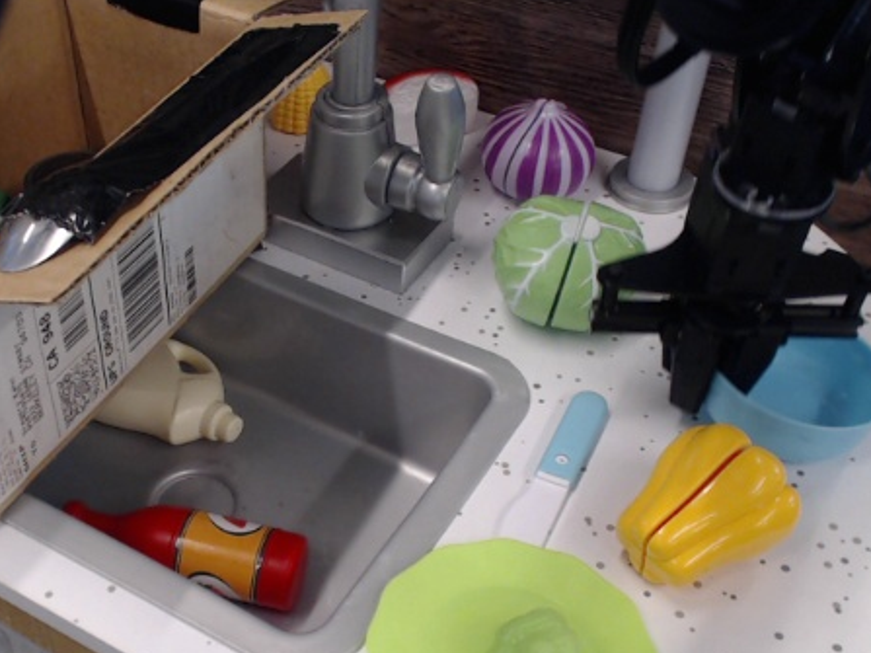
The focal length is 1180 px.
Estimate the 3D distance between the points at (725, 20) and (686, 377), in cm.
18.9
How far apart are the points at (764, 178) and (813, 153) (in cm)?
2.1
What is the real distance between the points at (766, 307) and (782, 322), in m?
0.008
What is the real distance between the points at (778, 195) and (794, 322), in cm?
7.3
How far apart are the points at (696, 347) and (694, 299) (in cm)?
1.9
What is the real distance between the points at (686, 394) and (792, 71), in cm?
13.4
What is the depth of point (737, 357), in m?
0.462
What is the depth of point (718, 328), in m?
0.449
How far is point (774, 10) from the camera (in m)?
0.292
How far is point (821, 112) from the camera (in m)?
0.375
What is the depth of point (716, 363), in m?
0.488
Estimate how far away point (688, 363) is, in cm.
45.8
